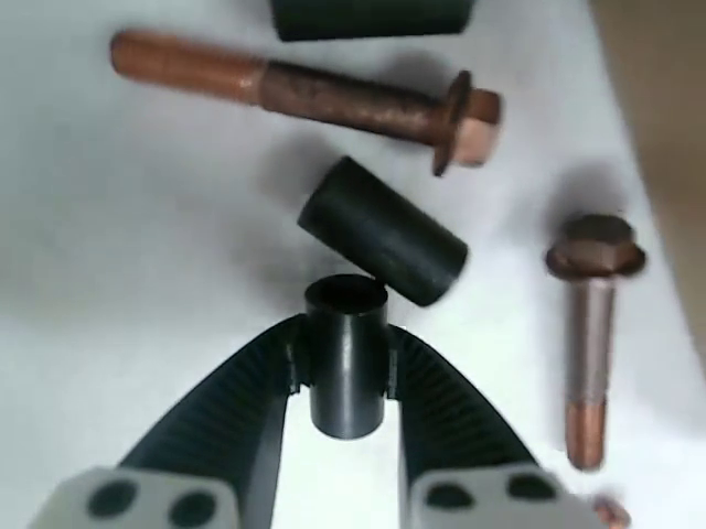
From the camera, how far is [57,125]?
4.19 inches

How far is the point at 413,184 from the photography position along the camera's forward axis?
113 millimetres

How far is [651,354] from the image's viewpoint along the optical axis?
0.429 ft

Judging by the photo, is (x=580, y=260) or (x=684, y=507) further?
(x=684, y=507)

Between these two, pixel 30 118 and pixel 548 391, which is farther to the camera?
pixel 548 391

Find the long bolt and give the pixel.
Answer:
[297,89]

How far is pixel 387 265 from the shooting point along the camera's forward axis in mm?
106

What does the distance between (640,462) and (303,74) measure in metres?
0.14

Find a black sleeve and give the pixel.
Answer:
(348, 331)

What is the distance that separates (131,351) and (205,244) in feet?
0.12

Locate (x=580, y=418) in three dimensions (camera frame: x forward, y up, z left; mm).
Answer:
(129, -40, -56)

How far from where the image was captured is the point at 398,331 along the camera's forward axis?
124 mm

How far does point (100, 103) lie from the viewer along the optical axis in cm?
10.5

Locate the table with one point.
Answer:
[134, 219]

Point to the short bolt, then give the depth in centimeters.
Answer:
[591,320], 11.4 centimeters

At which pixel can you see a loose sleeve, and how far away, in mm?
[382,230], 103 mm

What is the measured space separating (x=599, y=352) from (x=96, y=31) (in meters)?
0.13

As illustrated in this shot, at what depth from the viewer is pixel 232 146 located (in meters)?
0.11

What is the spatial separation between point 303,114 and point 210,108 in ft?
0.07

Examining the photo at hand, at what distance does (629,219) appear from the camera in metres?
0.12

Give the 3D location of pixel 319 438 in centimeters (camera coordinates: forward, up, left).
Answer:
(14.2, -4.9, 1.2)

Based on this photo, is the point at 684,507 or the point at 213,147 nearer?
the point at 213,147
